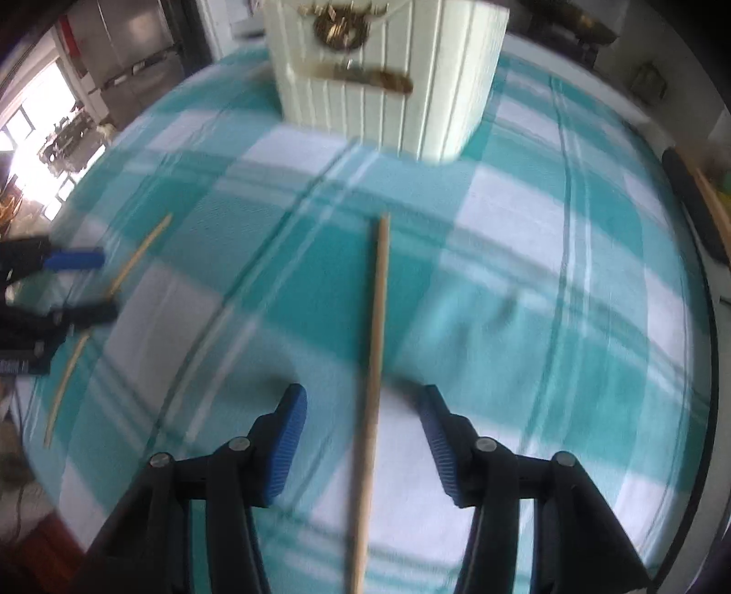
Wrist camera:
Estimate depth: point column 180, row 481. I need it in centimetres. I'd say 6.1 cm.
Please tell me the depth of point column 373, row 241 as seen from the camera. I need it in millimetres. The depth is 152 mm.
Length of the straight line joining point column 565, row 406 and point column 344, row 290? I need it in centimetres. Best guess: 13.6 cm.
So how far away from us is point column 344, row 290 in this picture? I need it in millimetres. About 142 mm from the camera.
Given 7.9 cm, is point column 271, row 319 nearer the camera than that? no
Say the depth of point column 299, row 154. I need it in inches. 7.1 in from the camera.
